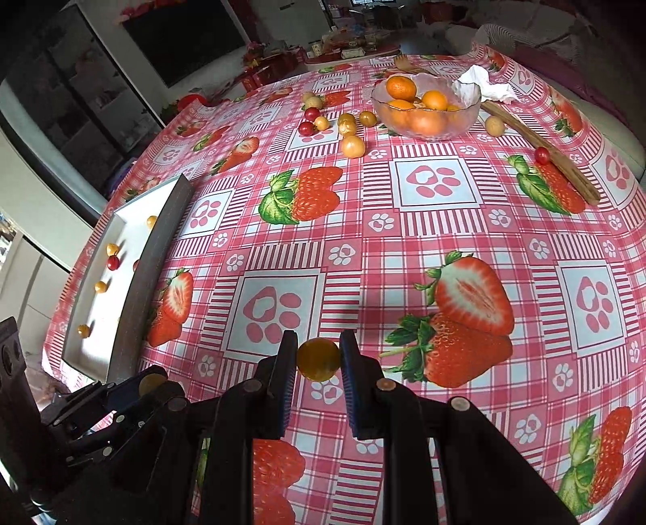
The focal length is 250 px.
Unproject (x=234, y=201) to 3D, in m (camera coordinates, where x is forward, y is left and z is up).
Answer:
(0.265, 0.094, 0.085)

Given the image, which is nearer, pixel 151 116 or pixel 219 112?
pixel 219 112

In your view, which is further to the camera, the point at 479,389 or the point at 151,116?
the point at 151,116

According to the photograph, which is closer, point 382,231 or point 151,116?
point 382,231

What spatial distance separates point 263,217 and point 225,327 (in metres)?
0.109

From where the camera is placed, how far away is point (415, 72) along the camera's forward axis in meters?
0.321

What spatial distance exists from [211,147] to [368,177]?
344mm

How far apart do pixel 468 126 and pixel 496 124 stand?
0.047 meters

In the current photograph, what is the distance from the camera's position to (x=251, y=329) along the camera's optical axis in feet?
0.576

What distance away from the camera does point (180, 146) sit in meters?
0.483

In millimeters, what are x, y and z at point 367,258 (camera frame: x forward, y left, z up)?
(173, -36, 12)

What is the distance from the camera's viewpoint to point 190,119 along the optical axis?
533 mm

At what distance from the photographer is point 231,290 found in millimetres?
200

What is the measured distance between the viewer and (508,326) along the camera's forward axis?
0.382ft

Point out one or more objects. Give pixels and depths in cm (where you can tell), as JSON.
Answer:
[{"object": "orange-yellow berry", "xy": [318, 358], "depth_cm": 11.2}, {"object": "wooden stick", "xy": [537, 133]}]

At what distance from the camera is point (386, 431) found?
62 mm

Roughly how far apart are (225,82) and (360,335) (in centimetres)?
335.5

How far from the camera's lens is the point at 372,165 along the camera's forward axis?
219 mm
